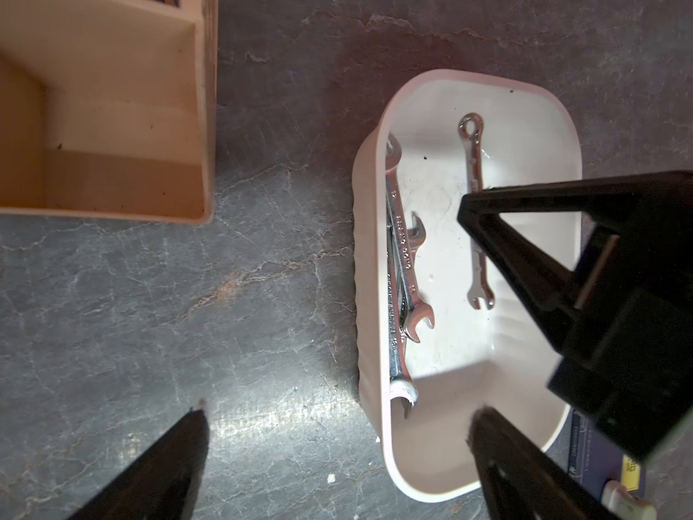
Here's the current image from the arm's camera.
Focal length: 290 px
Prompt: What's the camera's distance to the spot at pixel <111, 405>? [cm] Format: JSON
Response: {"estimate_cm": 17.3}

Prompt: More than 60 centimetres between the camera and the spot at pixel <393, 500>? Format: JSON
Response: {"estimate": false}

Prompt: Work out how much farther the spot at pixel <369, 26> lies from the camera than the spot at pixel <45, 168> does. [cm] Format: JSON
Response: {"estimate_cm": 6.8}

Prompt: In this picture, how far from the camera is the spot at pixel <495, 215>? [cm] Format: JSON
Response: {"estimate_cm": 14.7}

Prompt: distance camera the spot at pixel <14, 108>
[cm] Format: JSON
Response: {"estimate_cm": 12.5}

